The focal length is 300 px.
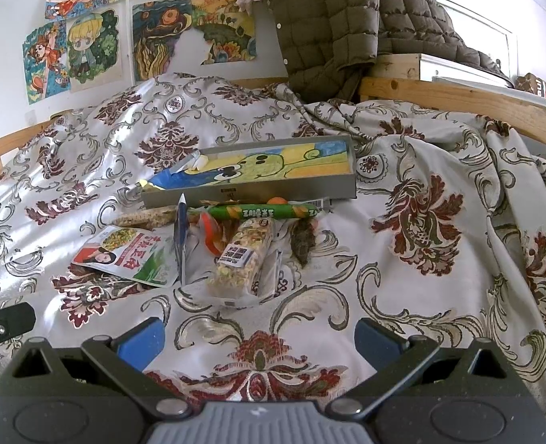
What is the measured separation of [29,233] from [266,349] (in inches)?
16.08

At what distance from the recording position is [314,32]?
800mm

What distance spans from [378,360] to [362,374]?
10.7cm

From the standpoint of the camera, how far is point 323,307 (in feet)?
0.792

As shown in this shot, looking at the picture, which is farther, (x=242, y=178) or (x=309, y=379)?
(x=242, y=178)

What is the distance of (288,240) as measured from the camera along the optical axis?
1.172 ft

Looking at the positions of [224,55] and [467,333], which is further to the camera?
[224,55]

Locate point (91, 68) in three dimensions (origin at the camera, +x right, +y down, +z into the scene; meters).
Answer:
(-0.780, -0.698, 1.002)

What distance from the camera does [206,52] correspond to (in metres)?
1.109

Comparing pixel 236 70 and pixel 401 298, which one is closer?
pixel 401 298

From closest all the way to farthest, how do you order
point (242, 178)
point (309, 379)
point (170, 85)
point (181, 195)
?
point (309, 379), point (181, 195), point (242, 178), point (170, 85)

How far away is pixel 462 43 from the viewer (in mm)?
708

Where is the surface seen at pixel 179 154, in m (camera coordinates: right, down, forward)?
(-0.224, -0.166, 0.686)

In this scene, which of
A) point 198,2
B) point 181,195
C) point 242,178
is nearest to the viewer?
point 181,195

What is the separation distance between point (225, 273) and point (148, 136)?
587mm

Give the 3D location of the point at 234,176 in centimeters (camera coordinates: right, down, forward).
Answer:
(-7.3, -8.7, 56.3)

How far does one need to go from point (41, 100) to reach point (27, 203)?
96.8cm

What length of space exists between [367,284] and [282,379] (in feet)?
0.403

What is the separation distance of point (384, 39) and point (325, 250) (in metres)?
0.716

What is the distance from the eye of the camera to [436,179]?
1.089 feet

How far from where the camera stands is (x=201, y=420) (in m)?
0.047

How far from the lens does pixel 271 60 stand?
1184mm

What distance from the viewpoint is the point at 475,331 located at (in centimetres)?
19.2
